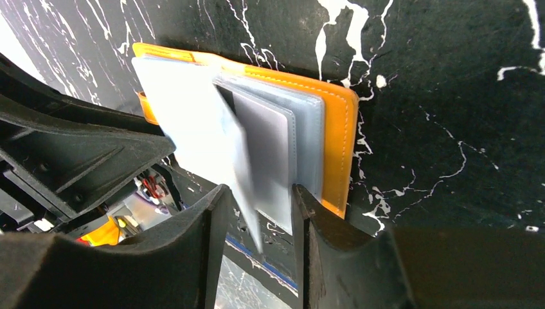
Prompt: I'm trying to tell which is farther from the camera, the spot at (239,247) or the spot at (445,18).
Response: The spot at (239,247)

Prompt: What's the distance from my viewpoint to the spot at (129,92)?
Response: Around 26.3 centimeters

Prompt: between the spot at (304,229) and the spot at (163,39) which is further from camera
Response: The spot at (163,39)

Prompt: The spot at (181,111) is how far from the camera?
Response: Around 18.0 centimeters

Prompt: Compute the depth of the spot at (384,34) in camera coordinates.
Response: Around 9.2 centimeters

